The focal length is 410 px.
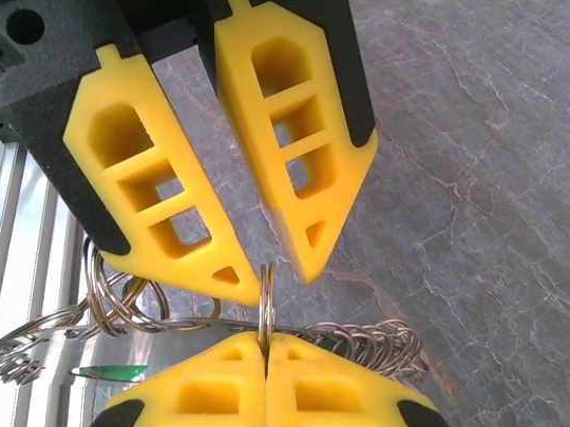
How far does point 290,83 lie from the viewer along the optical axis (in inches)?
3.71

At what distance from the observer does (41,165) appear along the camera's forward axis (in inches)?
2.93

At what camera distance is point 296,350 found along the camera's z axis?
8.3cm

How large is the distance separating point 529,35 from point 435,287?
0.257 meters

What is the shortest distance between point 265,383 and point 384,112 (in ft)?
0.931

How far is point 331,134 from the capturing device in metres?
0.090

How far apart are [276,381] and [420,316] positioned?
19.2cm

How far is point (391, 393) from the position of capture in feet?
0.220

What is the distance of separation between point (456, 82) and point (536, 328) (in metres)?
0.195

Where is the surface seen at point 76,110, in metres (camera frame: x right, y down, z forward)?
(-0.038, -0.019, 0.073)

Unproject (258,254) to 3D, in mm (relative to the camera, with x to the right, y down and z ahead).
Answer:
(-17, 26, 264)

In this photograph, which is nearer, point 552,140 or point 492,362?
point 492,362

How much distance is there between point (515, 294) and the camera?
0.247m

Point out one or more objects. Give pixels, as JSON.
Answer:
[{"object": "keyring", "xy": [266, 293]}]

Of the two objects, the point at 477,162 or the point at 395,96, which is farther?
the point at 395,96

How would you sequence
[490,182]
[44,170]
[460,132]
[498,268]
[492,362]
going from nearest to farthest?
1. [44,170]
2. [492,362]
3. [498,268]
4. [490,182]
5. [460,132]

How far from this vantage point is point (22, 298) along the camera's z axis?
25.5 cm

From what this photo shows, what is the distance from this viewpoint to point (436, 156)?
0.298m
